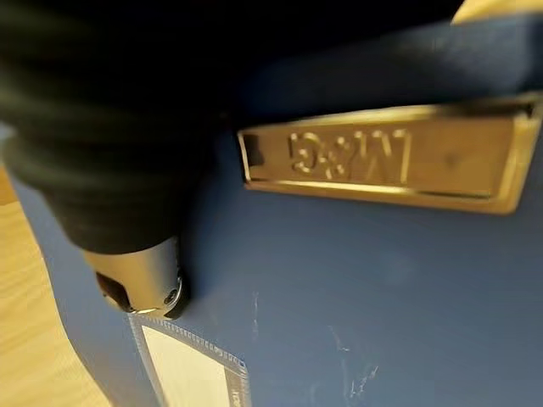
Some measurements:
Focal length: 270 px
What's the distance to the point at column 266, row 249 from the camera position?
8.3 centimeters
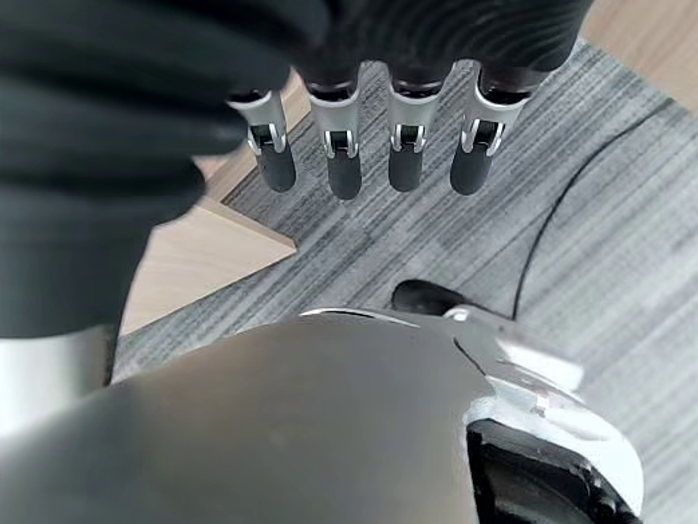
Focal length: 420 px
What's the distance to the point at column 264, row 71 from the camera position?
6.5 centimeters
